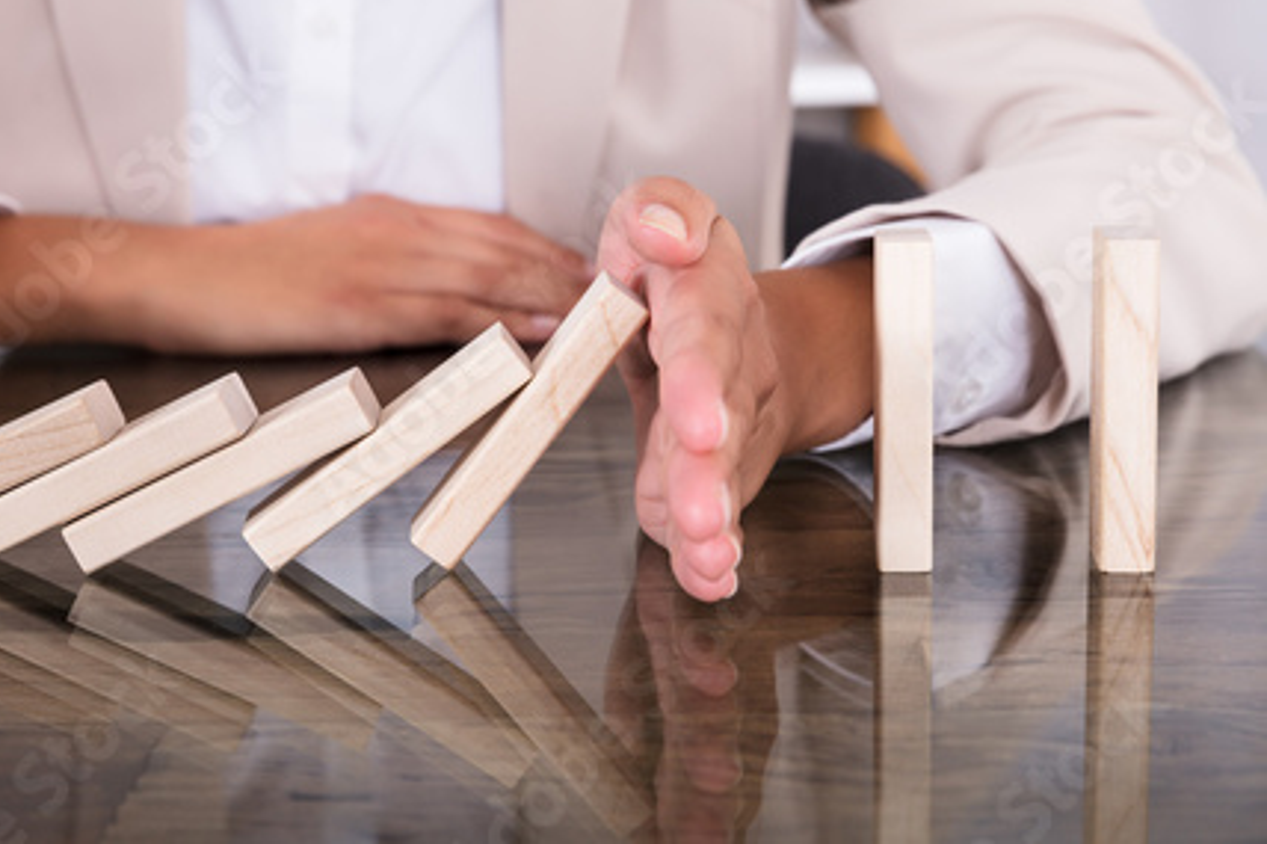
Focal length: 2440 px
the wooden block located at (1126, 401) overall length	3 in
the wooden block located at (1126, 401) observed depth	21 in
